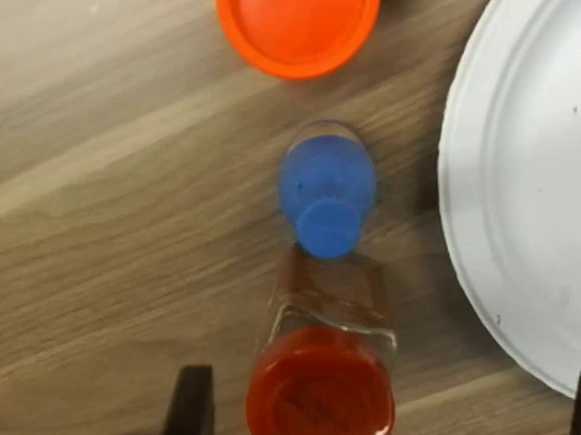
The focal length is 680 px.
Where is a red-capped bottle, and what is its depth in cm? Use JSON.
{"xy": [321, 386], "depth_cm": 19.1}
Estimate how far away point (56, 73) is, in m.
0.273
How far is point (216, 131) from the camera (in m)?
0.276
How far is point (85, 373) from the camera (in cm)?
31.9
